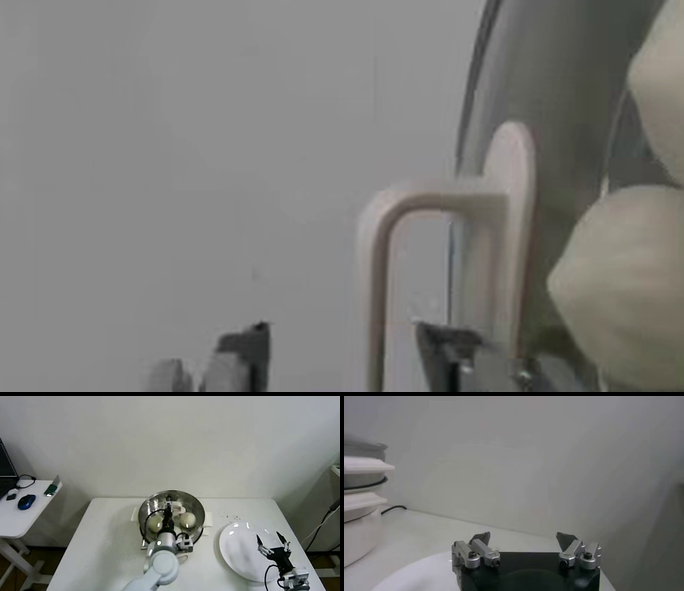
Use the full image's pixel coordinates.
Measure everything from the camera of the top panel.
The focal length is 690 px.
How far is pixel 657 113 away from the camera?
0.667 feet

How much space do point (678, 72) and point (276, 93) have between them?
1.096 ft

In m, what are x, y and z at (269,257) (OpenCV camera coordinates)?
(-0.053, 0.044, 0.504)

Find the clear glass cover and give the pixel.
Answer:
(579, 40)

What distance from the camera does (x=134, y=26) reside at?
18.93 inches

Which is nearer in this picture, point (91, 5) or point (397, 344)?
point (91, 5)

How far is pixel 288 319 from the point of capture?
510 millimetres

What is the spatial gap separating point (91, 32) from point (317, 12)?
0.531 ft

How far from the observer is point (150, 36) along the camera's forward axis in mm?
482

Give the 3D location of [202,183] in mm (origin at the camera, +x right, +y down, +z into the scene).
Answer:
(-101, -9, 495)

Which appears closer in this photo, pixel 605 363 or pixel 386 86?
pixel 605 363

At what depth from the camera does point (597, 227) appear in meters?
0.262

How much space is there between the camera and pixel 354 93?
499 millimetres

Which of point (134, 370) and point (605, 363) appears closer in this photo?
point (605, 363)

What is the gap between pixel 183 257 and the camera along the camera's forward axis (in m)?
0.499

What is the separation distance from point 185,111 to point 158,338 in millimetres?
167

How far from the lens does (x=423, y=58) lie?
50.1cm

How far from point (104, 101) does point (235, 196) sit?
0.116m
